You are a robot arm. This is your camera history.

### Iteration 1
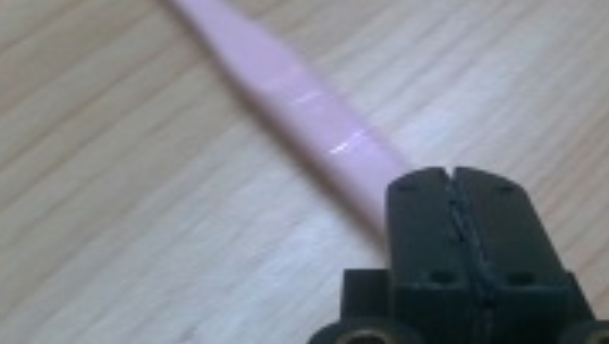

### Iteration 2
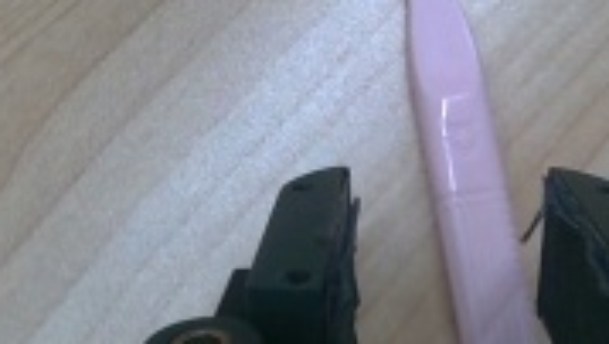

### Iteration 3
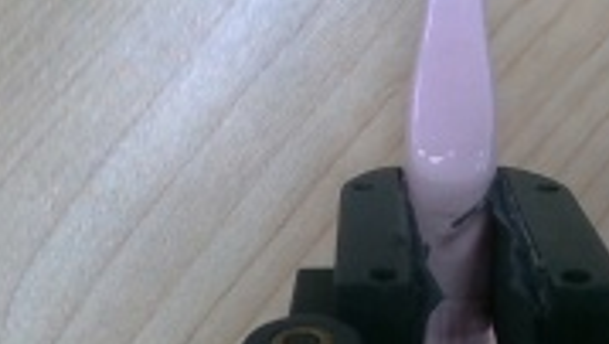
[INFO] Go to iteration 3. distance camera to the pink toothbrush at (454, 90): 9.9 cm

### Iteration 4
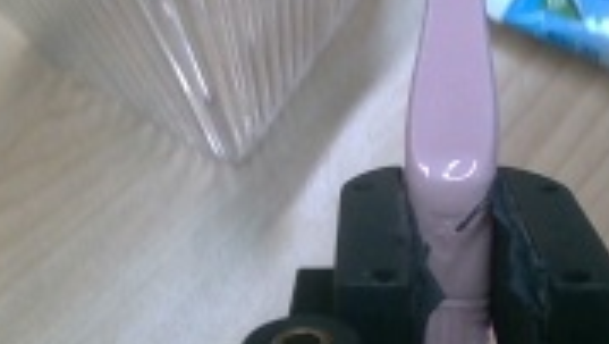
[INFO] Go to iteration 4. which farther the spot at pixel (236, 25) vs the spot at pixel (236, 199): The spot at pixel (236, 199)
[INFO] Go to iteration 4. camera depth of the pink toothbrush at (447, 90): 9.2 cm
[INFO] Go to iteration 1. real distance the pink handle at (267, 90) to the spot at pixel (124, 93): 2.7 cm
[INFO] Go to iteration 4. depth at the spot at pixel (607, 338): 7.5 cm
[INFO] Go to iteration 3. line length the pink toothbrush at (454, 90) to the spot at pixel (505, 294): 2.8 cm
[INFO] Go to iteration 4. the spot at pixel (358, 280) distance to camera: 8.0 cm
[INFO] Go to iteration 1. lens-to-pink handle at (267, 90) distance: 14.8 cm
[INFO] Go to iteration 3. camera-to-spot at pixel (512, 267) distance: 8.8 cm
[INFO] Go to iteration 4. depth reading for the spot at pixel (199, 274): 22.3 cm
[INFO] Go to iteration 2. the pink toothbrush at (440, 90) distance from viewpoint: 13.4 cm
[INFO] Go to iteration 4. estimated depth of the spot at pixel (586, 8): 23.1 cm
